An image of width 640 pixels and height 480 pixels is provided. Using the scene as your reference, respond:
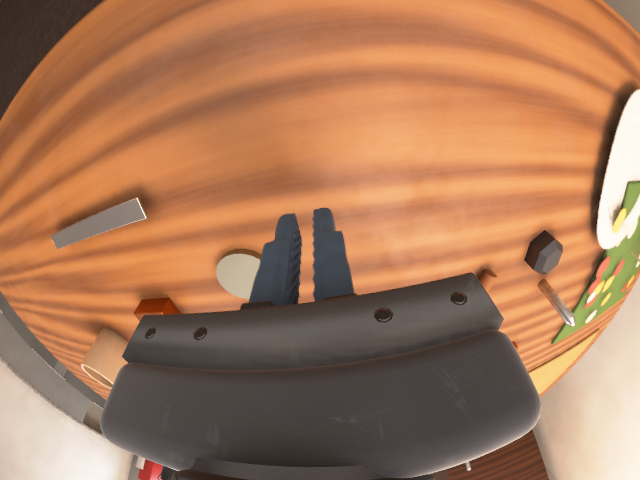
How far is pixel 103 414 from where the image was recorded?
1.46 inches

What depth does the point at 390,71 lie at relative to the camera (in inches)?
5.35

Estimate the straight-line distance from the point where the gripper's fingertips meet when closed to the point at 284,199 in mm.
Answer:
44

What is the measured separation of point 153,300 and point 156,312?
2.5 centimetres

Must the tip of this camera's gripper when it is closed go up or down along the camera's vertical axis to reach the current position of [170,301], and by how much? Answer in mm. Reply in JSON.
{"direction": "down", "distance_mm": 78}

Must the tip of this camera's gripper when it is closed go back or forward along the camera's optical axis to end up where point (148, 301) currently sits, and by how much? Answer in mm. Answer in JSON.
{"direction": "forward", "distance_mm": 86}

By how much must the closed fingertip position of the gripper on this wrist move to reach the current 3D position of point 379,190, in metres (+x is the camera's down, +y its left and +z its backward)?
(-0.028, -0.053, -0.031)

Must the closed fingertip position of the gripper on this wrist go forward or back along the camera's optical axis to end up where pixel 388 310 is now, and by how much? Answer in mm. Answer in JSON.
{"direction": "back", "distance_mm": 93}

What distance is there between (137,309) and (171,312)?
0.154 feet

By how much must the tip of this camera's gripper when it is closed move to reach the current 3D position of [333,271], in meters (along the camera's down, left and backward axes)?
(0.021, -0.013, 0.057)

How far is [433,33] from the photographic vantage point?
11.8cm

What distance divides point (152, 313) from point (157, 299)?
0.022 m

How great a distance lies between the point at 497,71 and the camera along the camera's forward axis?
0.418 ft

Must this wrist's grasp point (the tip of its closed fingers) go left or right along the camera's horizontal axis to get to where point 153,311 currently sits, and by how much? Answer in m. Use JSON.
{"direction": "left", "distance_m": 0.174}

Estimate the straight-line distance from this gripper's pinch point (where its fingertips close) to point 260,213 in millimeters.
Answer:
56

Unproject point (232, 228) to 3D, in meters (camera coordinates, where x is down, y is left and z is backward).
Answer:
(-0.009, 0.072, -0.198)

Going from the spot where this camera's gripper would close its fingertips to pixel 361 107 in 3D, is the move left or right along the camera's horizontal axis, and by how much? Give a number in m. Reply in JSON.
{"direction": "right", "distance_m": 0.035}

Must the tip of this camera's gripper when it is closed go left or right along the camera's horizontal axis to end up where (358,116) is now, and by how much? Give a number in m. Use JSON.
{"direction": "right", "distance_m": 0.034}

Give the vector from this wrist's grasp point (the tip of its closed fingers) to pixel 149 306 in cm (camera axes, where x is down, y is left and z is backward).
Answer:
(8.4, 18.5, -7.9)

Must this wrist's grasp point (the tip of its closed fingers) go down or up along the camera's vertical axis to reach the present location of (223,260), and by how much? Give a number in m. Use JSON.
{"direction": "down", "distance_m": 0.027}
